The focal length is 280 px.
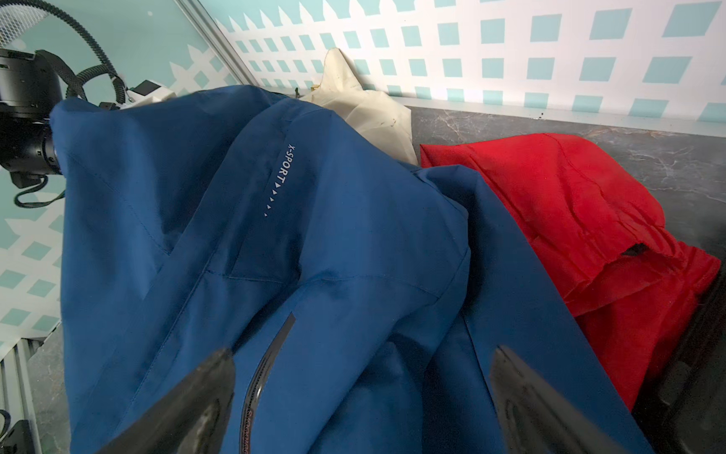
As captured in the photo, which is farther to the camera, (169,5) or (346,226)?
(169,5)

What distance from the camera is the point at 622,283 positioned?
0.219 meters

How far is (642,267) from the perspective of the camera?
216 millimetres

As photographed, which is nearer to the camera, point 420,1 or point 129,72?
point 420,1

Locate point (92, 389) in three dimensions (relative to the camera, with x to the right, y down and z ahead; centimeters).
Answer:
(-20.1, 11.2, 21.6)

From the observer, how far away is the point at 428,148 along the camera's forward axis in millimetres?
356

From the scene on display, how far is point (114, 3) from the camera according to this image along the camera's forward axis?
0.540m

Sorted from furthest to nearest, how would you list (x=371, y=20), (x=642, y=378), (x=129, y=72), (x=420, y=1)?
(x=129, y=72) → (x=371, y=20) → (x=420, y=1) → (x=642, y=378)

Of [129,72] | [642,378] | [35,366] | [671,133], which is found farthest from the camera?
[129,72]

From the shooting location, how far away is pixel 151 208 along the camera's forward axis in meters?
0.210

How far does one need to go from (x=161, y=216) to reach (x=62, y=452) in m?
0.457

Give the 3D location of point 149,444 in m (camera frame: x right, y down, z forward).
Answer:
(-0.047, 0.045, 0.065)

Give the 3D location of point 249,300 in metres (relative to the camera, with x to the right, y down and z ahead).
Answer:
(-0.088, 0.052, 0.220)

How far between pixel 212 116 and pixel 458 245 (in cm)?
22.9

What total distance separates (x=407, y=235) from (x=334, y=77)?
42.8 centimetres

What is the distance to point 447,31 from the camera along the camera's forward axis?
39.7 centimetres

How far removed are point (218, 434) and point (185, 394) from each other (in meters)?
0.025

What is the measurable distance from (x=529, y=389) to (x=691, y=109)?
0.450 meters

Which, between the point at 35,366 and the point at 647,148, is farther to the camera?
the point at 35,366

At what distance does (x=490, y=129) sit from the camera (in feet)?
1.315

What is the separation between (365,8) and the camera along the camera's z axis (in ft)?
1.425

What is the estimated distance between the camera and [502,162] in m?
0.317
